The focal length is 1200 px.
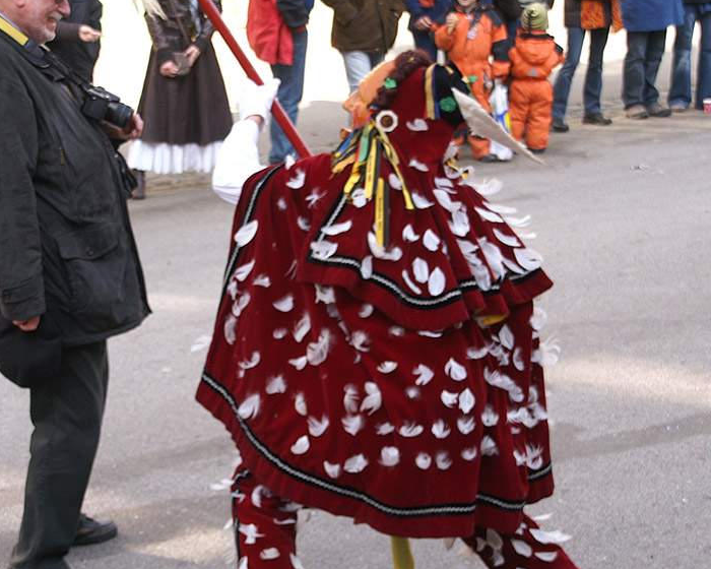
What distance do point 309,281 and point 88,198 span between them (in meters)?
0.89

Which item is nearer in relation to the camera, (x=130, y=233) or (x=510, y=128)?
(x=130, y=233)

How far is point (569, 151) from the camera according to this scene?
980 centimetres

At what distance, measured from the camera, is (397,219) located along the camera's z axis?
116 inches

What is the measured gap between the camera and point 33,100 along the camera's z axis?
11.0 feet

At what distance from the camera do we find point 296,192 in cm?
306

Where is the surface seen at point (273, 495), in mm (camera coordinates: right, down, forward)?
(-208, 536, 3046)

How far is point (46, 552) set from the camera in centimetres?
362

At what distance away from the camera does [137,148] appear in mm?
8506

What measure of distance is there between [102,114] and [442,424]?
1434 mm

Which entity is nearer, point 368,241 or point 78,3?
point 368,241

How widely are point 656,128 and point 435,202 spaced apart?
8.09 m

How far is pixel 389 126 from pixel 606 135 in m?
7.75

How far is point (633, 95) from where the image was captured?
1107 centimetres

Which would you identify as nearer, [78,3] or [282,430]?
[282,430]

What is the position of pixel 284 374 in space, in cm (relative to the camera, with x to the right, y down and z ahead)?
(-18, 23, 303)

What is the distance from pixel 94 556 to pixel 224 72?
9.29 meters

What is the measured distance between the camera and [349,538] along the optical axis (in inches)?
158

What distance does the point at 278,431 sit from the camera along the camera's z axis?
3.01 m

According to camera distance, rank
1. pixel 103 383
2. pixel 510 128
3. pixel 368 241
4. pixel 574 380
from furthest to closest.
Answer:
pixel 510 128
pixel 574 380
pixel 103 383
pixel 368 241

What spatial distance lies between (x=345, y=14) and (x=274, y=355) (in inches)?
259

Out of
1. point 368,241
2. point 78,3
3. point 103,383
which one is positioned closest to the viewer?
point 368,241

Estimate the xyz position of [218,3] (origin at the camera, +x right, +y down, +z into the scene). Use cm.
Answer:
(-98, -202, 859)
